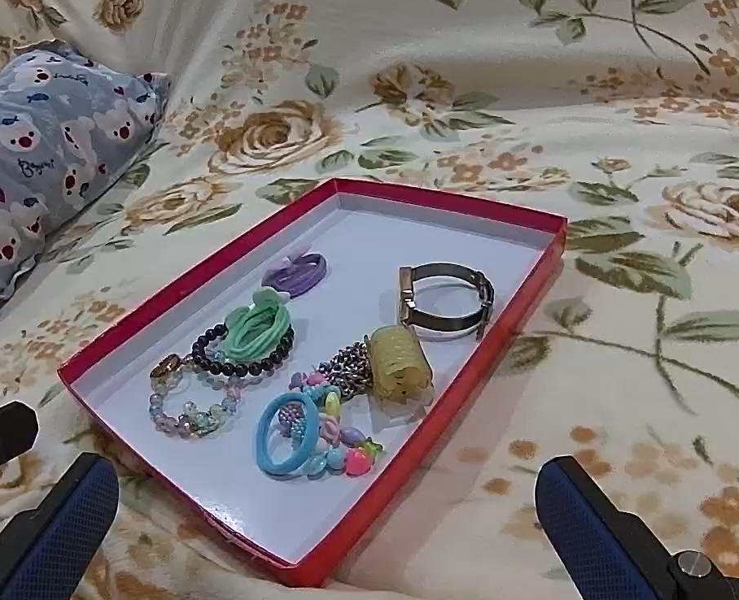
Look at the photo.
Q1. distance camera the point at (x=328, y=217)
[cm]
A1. 44.3 centimeters.

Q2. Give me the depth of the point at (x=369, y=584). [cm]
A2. 17.5 centimeters.

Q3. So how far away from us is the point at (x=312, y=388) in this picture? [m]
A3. 0.250 meters.

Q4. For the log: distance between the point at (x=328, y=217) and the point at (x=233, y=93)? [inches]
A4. 13.6 inches.

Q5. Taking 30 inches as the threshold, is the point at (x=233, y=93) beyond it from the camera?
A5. No.

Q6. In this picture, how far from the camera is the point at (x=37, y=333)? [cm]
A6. 42.3 centimeters.

